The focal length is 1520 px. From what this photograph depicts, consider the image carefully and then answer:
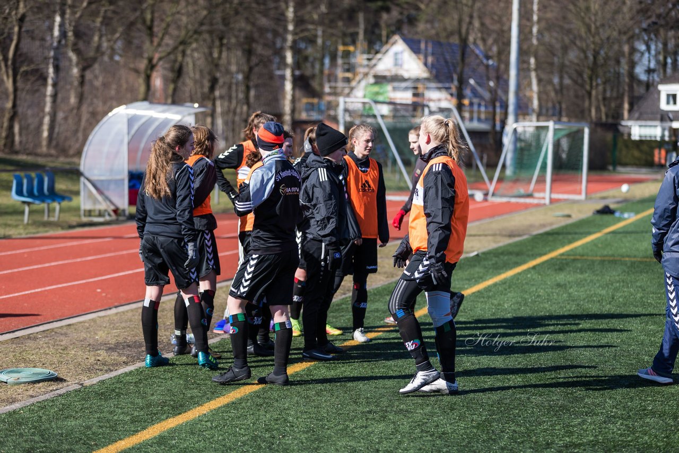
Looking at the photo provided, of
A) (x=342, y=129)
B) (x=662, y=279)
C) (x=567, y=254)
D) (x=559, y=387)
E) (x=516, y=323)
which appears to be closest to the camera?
(x=559, y=387)

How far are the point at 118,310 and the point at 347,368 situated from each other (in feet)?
16.8

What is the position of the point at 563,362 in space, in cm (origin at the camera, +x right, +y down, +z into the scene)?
(182, 110, 1234)

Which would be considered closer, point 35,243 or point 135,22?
point 35,243

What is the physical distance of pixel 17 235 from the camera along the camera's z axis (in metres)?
29.0

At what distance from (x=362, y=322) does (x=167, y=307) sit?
3492mm

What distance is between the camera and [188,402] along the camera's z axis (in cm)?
1030

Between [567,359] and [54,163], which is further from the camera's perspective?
[54,163]

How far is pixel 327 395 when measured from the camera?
34.8 feet

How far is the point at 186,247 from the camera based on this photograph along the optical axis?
37.3ft

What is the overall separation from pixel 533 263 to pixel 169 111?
15120 mm

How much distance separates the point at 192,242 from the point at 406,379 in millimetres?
1912

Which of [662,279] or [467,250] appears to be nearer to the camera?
[662,279]

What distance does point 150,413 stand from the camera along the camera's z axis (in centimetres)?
984

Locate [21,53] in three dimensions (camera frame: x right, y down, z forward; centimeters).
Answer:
(-1481, -804, 7075)

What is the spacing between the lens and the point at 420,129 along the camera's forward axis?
1072 cm

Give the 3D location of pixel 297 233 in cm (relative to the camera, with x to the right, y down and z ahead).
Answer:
(-39, 7, 1418)

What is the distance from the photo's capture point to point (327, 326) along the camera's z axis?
1490 cm

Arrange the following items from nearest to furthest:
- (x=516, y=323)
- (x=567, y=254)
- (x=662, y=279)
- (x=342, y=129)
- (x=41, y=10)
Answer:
(x=516, y=323)
(x=662, y=279)
(x=567, y=254)
(x=342, y=129)
(x=41, y=10)

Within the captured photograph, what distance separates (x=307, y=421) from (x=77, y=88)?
5749 centimetres

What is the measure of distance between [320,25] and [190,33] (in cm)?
1310

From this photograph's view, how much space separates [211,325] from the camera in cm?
1527

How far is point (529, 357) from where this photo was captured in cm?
1267
